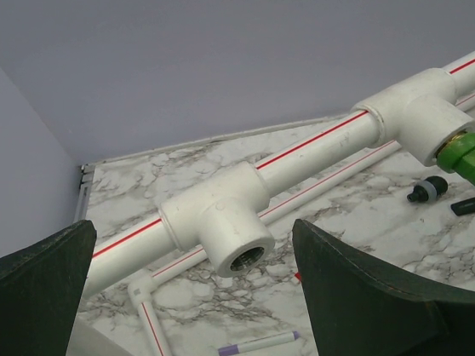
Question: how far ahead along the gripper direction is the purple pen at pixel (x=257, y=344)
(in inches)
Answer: 2.2 inches.

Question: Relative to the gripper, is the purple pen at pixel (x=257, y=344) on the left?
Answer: No.

